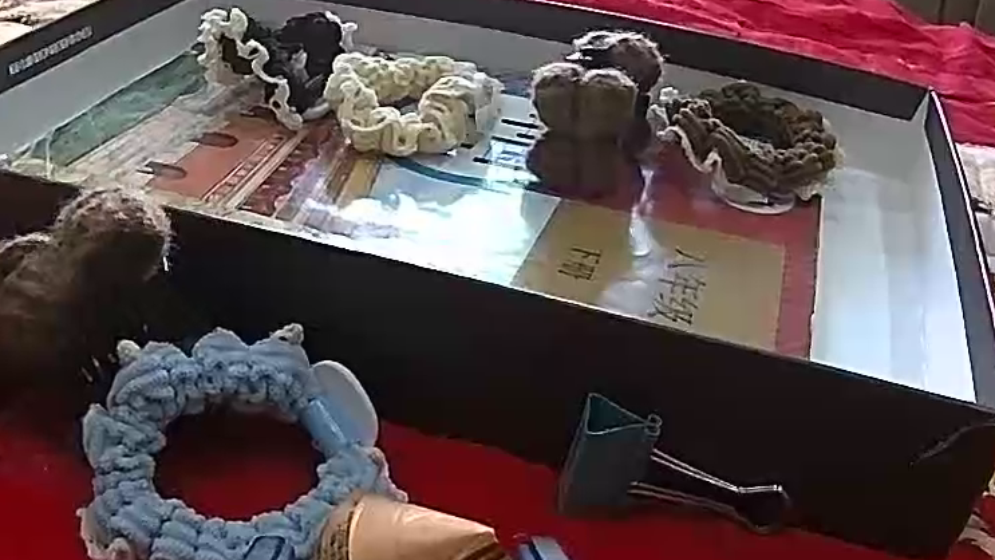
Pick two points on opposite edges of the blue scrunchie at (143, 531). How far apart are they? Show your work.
Real span ≈ 5.3 cm
Edge pixels: (93, 494), (333, 410)
Span in the image = √((333 − 93)² + (494 − 410)²) = 254 px
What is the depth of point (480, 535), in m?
0.128
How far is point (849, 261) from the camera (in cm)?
28.7
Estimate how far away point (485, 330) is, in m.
0.206
